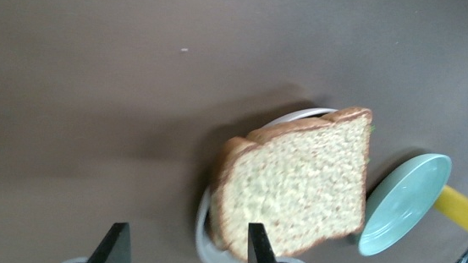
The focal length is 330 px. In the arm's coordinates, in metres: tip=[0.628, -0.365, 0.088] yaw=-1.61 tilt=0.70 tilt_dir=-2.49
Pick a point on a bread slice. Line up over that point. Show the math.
Bread slice: at (294, 178)
Going straight down, the gripper lands at: (130, 136)
Error right in the picture ≈ 0.116 m
Error up in the picture ≈ -0.056 m
Picture right, in the arm's axes = (cos(yaw), sin(yaw)) = (cos(-1.61), sin(-1.61)) = (-0.039, -0.999)
Picture up, in the arm's axes = (-sin(yaw), cos(yaw)) = (0.999, -0.039)
Move = error right * picture right + error up * picture up = 0.116 * (-0.039, -0.999) + (-0.056) * (0.999, -0.039) = (-0.060, -0.114) m
Target = tip + move = (0.628, -0.365) + (-0.060, -0.114) = (0.568, -0.479) m
Length of the move = sqrt((-0.060)^2 + (-0.114)^2) = 0.129 m
Already lined up (within 0.02 m)? 0.129 >= 0.02, so no
